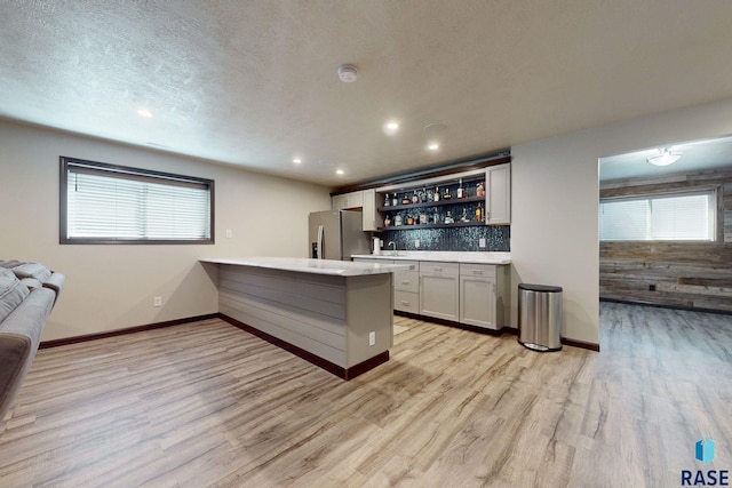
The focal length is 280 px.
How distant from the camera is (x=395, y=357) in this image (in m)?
2.83

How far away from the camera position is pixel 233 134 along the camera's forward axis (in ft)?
10.3

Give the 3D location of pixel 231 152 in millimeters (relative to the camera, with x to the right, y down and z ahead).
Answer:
(-1816, -1237, 3764)

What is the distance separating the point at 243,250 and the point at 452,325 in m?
3.51

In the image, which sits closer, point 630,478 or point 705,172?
point 630,478

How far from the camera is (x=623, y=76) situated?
6.74 ft

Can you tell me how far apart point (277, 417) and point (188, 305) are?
301 centimetres

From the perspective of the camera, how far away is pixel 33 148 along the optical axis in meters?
3.00

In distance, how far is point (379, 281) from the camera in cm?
265

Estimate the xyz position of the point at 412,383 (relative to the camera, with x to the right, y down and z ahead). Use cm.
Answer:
(38, 116, 231)

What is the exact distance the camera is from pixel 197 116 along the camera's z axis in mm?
2693

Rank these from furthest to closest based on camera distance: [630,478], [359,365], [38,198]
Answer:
[38,198]
[359,365]
[630,478]

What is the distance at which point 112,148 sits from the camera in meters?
3.48

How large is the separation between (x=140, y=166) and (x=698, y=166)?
8.22 m

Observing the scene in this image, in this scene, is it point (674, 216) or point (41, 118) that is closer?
point (41, 118)

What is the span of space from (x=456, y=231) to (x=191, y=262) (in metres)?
4.09

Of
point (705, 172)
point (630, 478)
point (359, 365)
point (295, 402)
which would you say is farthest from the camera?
point (705, 172)

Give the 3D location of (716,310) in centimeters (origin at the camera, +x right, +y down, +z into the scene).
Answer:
(556, 105, 442)

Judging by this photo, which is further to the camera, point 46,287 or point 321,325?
point 321,325

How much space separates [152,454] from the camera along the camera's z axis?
154 cm

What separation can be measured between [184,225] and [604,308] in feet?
23.4

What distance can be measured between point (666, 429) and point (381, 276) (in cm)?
214

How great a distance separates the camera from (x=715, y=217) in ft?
14.6
